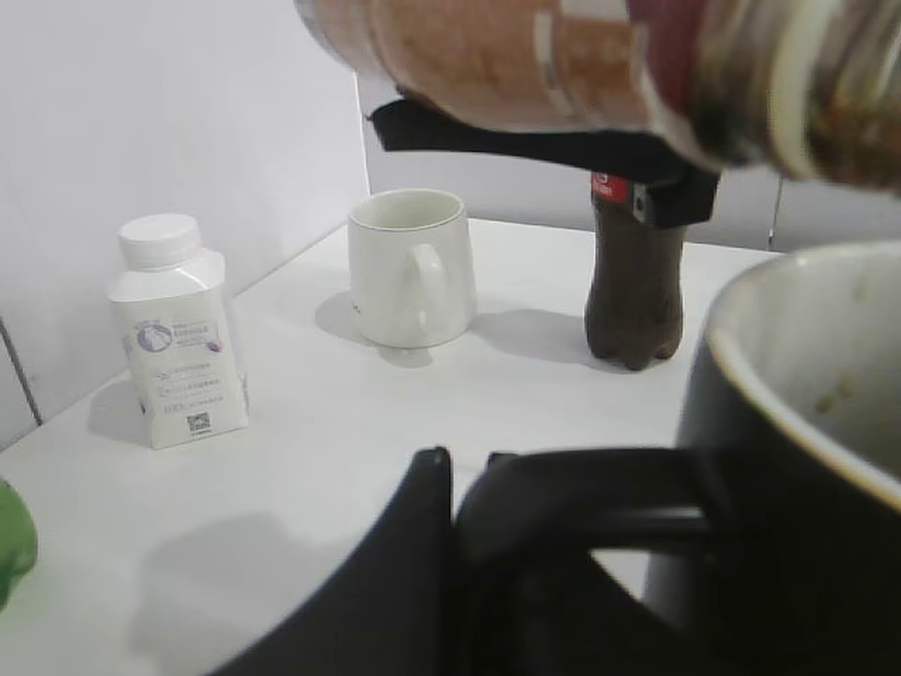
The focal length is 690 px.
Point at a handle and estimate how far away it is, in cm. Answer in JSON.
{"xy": [545, 613], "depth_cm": 7.1}
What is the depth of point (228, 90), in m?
0.549
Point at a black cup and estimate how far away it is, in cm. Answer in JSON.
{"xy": [767, 520], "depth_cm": 7.4}
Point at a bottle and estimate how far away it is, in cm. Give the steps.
Position in the image: (171, 299)
Opposite edges: (151, 216), (205, 436)
Apparent size = √((205 - 151)² + (436 - 216)²) = 227 px
True size ≈ 13.0 cm
Depth = focal length × true size / apparent size = 690 × 13.0 / 227 = 39.5 cm
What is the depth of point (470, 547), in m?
0.083
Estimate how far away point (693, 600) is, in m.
0.088
